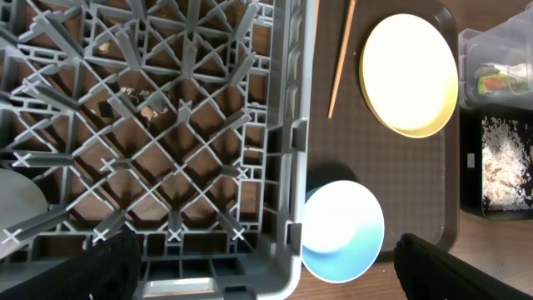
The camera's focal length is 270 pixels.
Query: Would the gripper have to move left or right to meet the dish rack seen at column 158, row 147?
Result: left
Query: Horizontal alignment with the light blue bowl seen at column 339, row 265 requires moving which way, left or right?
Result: right
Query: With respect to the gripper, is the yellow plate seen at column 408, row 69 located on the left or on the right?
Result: right
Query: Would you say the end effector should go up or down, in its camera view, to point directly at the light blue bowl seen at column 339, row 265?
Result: down
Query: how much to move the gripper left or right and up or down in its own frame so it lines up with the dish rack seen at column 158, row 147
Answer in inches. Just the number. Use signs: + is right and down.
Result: [-4.7, 2.1]
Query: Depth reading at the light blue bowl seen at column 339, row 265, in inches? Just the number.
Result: 13.2
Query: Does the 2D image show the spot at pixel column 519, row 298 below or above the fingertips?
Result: below
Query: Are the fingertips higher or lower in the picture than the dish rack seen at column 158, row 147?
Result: lower
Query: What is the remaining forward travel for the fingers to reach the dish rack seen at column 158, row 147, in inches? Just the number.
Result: 7.7
